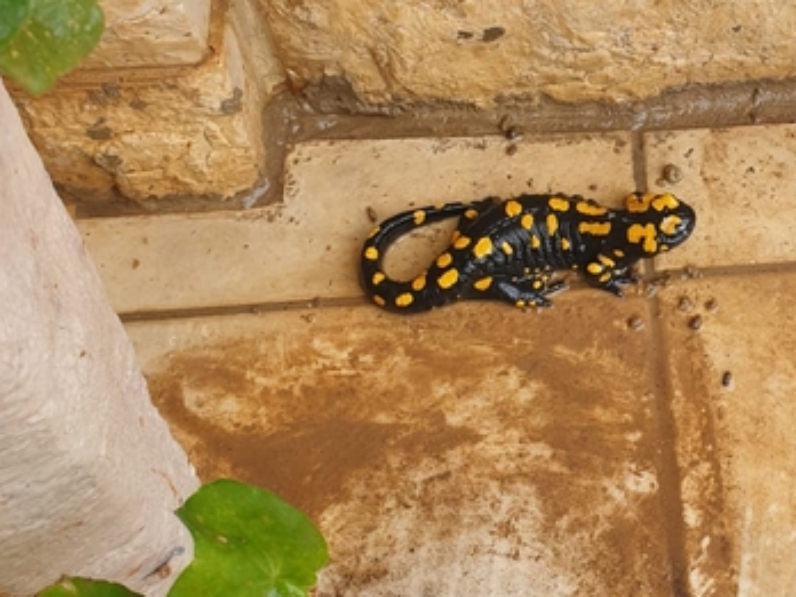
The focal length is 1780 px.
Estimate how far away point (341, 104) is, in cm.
82.3
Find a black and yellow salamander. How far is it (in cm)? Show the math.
Position in the image: (524, 248)
Endpoints: (362, 273), (696, 220)
Apparent size = sqrt((696 - 362)^2 + (273 - 220)^2) = 338 px
Real size ≈ 14.6 cm
Depth = focal length * real size / apparent size = 1780 * 14.6 / 338 = 76.9 cm
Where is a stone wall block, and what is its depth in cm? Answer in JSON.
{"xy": [657, 35], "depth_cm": 79.3}
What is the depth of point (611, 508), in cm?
71.0
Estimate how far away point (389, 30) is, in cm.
78.2
